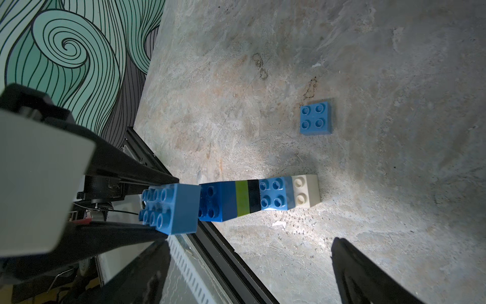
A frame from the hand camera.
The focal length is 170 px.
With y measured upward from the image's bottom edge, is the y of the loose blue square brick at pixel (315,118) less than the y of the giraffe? no
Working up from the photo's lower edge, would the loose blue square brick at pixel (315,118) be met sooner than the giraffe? no
